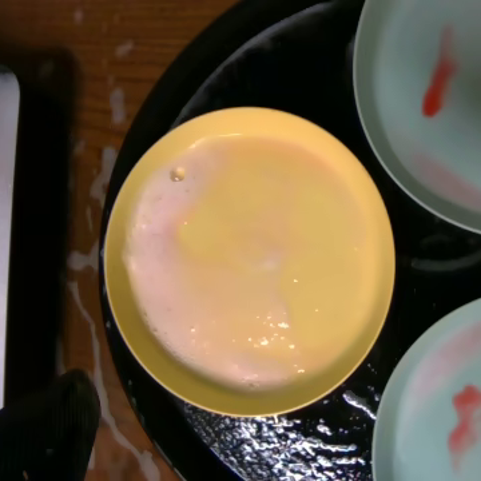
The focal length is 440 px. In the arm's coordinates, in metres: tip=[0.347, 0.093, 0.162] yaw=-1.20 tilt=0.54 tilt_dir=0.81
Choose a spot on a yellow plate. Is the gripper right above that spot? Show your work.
Yellow plate: at (258, 122)
Spot straight below the gripper: (368, 315)
Offset right in the picture ≈ -0.065 m
Offset up in the picture ≈ 0.114 m
Picture right, in the arm's axes = (cos(yaw), sin(yaw)) = (cos(-1.20), sin(-1.20)) = (0.362, -0.932)
Picture up, in the arm's axes = (-sin(yaw), cos(yaw)) = (0.932, 0.362)
Move = offset right · picture right + offset up · picture up = -0.065 · (0.362, -0.932) + 0.114 · (0.932, 0.362) = (0.083, 0.102) m
Goal = tip + move = (0.347, 0.093) + (0.083, 0.102) = (0.430, 0.195) m
Distance to move = √(0.083² + 0.102²) = 0.132 m
Lined up (within 0.02 m)? 0.132 ≥ 0.02, so no
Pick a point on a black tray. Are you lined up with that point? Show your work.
Black tray: at (267, 59)
Spot straight below the gripper: (368, 315)
Offset right in the picture ≈ -0.062 m
Offset up in the picture ≈ 0.158 m
Picture right, in the arm's axes = (cos(yaw), sin(yaw)) = (cos(-1.20), sin(-1.20)) = (0.362, -0.932)
Picture up, in the arm's axes = (-sin(yaw), cos(yaw)) = (0.932, 0.362)
Move = offset right · picture right + offset up · picture up = -0.062 · (0.362, -0.932) + 0.158 · (0.932, 0.362) = (0.125, 0.115) m
Goal = tip + move = (0.347, 0.093) + (0.125, 0.115) = (0.472, 0.208) m
Distance to move = √(0.125² + 0.115²) = 0.170 m
Lined up (within 0.02 m)? 0.170 ≥ 0.02, so no
